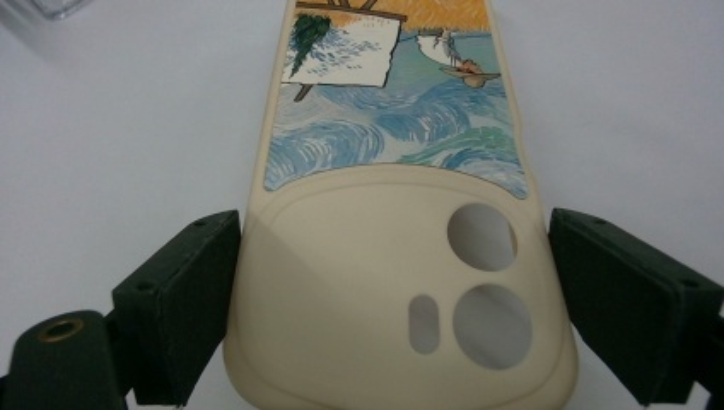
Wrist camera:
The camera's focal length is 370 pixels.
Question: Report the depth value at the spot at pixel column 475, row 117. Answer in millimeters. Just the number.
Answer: 96

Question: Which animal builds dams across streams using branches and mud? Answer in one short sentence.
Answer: Beavers build dams from branches and mud.

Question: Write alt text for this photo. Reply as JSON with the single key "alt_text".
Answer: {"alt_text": "A cream phone case with a painted picture of swirling blue waves, between two dark gripper fingers over a pale surface."}

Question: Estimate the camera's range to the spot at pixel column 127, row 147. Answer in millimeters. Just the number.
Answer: 158

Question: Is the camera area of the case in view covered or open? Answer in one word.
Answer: Open

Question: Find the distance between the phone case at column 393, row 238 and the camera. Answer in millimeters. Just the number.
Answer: 79

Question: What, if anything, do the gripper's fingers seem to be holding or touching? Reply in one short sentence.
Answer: The fingers appear to be holding the sides of a phone case.

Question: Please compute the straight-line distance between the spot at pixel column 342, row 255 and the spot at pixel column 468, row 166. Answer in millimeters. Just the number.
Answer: 36

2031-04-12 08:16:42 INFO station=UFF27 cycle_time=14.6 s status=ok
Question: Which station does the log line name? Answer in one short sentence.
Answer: The log line names station UFF27.

